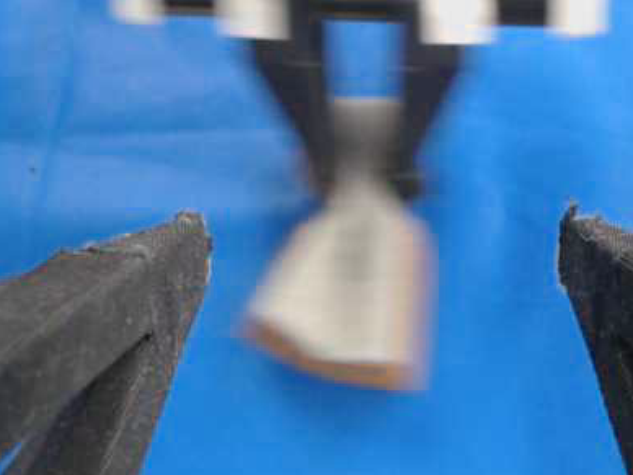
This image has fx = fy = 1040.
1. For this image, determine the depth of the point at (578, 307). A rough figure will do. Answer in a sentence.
I'd estimate 6 inches.
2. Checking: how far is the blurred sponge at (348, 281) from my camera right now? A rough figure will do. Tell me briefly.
Looks like 13 inches.
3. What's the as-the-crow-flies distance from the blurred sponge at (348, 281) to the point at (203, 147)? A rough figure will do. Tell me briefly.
Roughly 4 inches in a straight line.
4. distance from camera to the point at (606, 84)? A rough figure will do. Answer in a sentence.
It's about 15 inches away.
